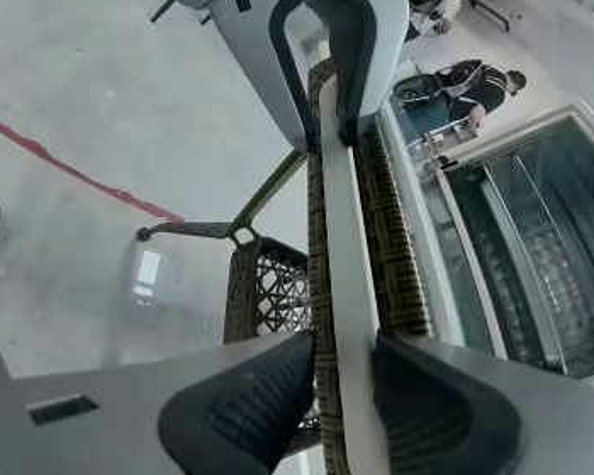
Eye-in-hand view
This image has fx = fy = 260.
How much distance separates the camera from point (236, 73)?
1.204 meters
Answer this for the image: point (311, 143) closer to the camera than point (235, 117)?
yes
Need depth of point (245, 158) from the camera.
1.091 meters
